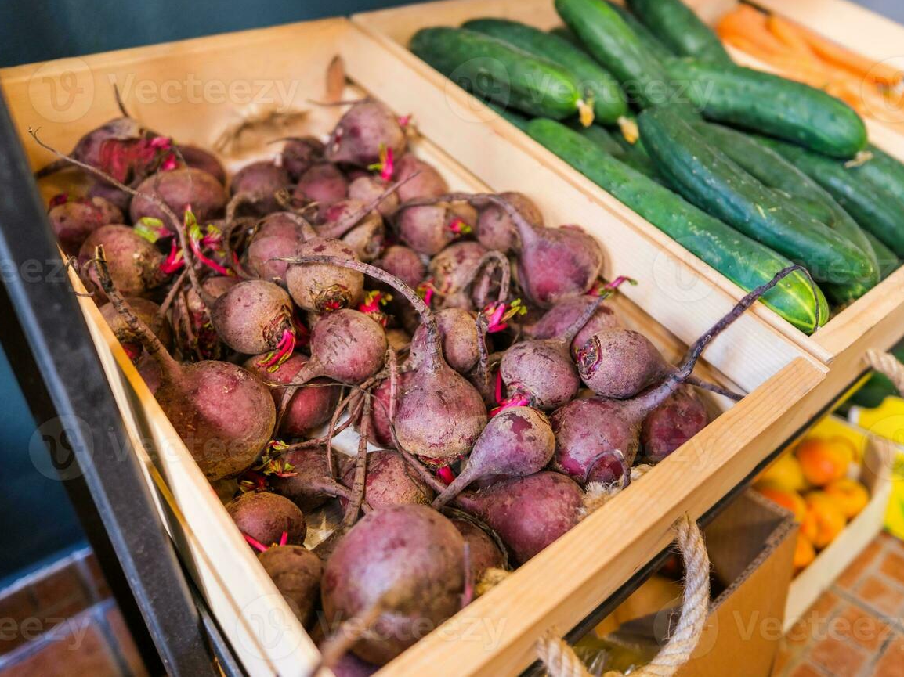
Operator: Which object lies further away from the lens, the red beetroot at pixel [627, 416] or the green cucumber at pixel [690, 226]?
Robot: the green cucumber
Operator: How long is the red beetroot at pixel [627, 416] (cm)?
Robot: around 21.4 centimetres
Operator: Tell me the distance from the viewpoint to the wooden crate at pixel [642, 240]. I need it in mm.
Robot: around 734 millimetres
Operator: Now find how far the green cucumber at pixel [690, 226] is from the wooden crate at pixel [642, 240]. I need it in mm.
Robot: around 53 millimetres
